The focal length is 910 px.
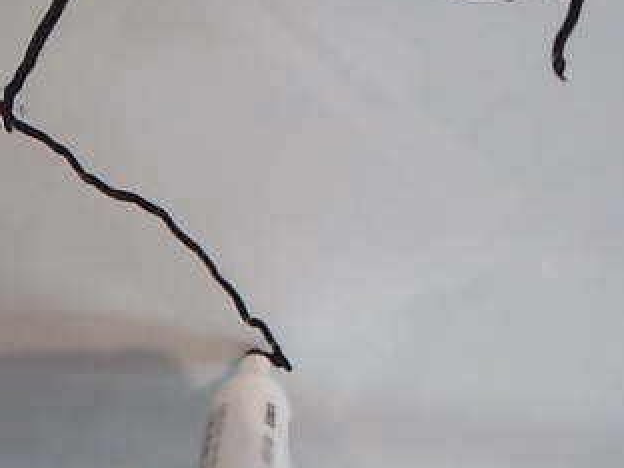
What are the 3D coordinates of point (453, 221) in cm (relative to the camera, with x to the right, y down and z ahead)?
(2.4, -0.2, 15.5)

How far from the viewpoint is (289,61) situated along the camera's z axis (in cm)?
15.9

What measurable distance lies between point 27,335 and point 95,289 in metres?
0.03

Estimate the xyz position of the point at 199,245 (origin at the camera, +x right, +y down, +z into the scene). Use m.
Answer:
(-0.023, 0.002, 0.182)

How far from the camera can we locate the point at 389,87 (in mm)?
152

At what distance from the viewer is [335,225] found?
0.17 meters

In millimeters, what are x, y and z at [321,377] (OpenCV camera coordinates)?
(2, 28, 178)

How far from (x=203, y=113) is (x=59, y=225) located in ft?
0.16

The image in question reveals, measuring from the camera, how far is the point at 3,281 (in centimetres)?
21.4

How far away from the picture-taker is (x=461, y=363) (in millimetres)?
163

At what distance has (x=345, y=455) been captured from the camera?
0.18 meters

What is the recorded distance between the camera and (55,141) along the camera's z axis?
0.19 meters

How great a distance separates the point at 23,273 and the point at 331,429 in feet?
0.27

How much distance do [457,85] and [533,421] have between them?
61 millimetres

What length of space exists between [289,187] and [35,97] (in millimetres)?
61

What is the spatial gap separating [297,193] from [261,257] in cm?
1.6

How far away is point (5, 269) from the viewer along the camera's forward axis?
0.21m

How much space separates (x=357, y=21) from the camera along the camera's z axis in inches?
5.94
